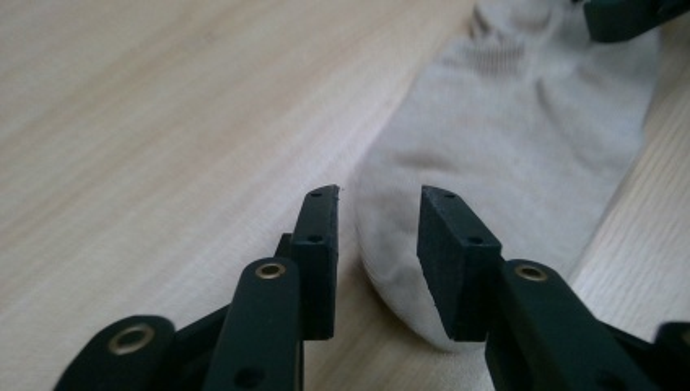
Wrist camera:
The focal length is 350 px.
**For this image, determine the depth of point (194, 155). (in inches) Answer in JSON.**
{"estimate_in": 5.6}

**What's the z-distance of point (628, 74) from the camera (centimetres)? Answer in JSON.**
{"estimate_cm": 14.7}

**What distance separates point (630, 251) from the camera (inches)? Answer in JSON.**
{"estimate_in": 4.8}

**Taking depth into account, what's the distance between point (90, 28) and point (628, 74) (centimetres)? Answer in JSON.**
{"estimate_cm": 25.3}

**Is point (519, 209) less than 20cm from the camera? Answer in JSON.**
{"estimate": true}

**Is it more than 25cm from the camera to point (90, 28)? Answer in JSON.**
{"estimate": false}

